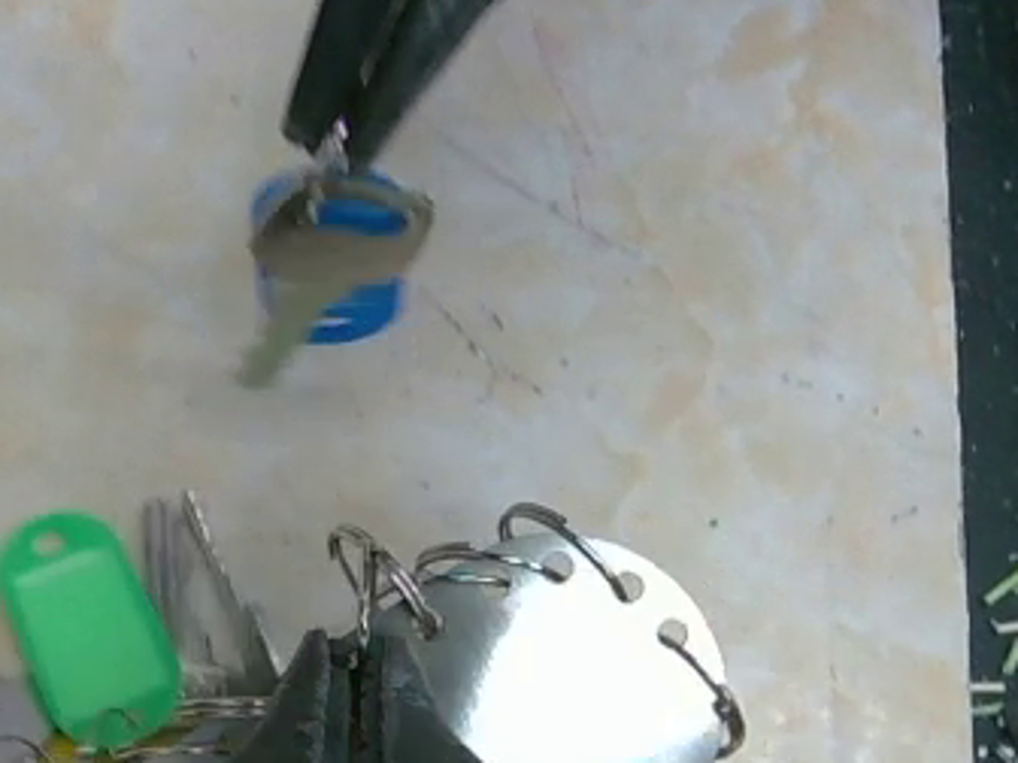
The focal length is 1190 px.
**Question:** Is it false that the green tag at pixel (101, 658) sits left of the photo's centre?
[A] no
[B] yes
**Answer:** [A]

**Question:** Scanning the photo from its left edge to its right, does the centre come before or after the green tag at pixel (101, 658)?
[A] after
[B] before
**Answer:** [A]

